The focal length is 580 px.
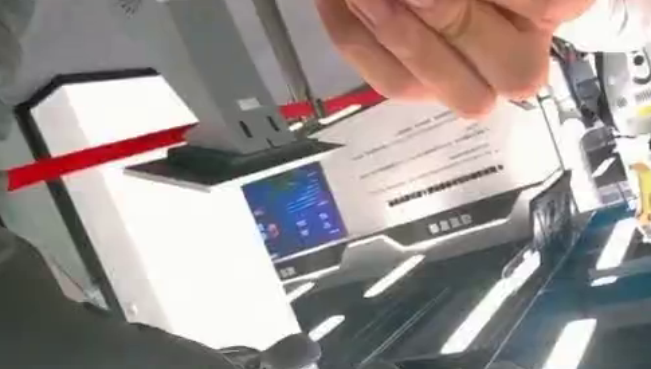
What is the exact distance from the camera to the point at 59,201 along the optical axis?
3.591 meters

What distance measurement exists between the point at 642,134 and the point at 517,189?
309.1cm

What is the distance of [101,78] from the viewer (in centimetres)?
384.6

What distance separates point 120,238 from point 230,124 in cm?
218.3

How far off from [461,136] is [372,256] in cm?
128.5

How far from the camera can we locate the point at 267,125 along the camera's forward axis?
1.784 meters

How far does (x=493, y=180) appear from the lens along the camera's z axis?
4.900m

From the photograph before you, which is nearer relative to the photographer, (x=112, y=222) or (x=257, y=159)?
(x=257, y=159)

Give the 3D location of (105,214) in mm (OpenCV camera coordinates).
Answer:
(-1298, 185, 3634)

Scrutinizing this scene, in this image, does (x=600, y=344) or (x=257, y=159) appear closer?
(x=257, y=159)

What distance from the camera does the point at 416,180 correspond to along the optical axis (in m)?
5.051

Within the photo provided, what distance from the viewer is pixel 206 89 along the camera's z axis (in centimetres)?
173.2

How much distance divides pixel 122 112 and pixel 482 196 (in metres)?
2.879

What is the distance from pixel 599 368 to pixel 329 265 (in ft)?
7.761

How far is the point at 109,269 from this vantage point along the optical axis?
141.17 inches

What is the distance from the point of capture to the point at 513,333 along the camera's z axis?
354.7cm

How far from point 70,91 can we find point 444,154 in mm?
2855

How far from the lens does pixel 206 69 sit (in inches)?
68.88

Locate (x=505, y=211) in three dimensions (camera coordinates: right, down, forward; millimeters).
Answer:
(1558, 229, 4892)

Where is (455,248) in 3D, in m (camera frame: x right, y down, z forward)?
(1.147, 0.564, 4.992)
